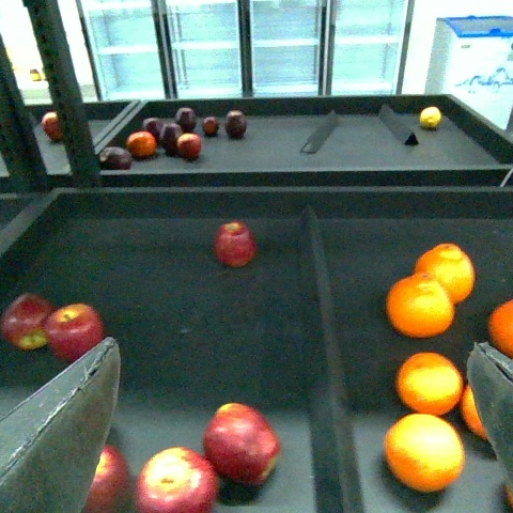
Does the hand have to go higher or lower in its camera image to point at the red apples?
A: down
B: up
A

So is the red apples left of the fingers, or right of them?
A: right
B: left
B

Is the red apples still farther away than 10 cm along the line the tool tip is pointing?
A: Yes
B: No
A

